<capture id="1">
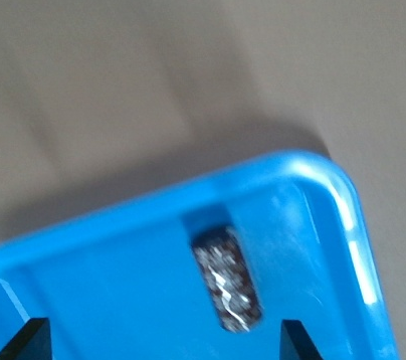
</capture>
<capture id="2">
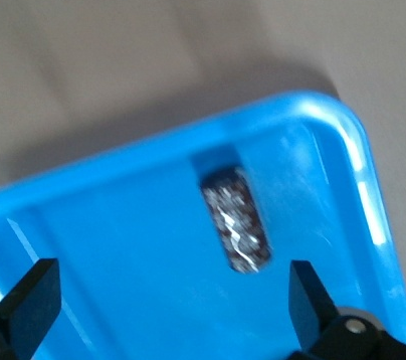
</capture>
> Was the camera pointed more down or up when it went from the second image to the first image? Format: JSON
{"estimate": "up"}
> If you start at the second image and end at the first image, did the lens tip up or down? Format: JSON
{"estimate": "up"}
